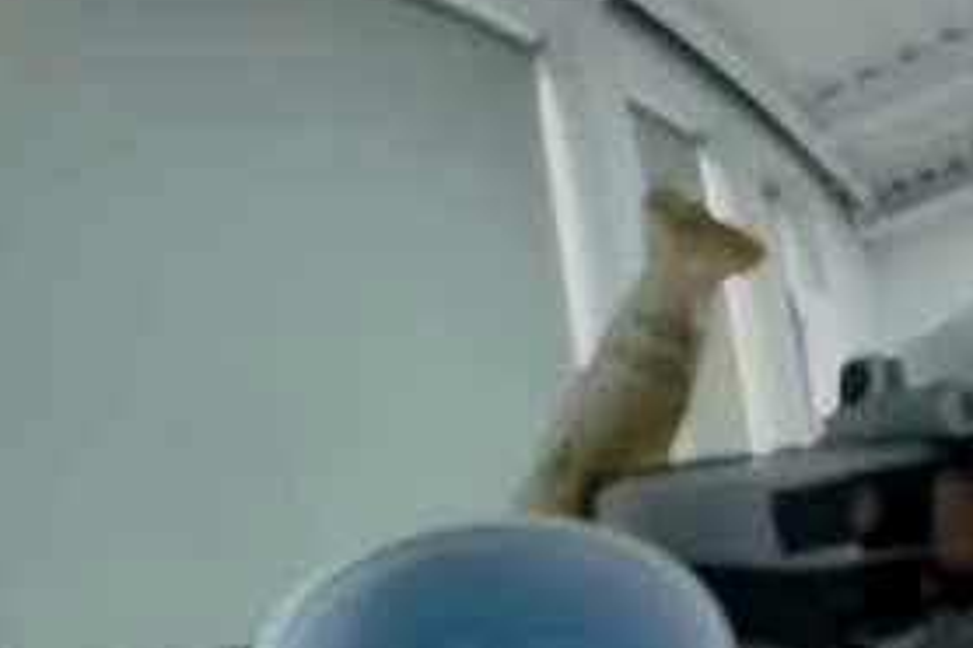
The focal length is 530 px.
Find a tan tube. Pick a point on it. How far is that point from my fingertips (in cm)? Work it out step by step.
Where the fingertips would meet: at (513, 633), depth ≈ 11.0 cm
Tan tube: at (624, 408), depth ≈ 15.3 cm
Ahead = object depth − fingertip depth = 15.3 − 11.0 = 4.3 cm
Right of the fingertips ≈ 3.6 cm
Down from the fingertips ≈ -4.8 cm
Distance = √(ahead² + right² + down²) = √(4.3² + 3.6² + (-4.8)²) = 7.4 cm
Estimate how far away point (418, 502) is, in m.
1.072
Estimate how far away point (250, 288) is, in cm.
93.2
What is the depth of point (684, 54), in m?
1.884
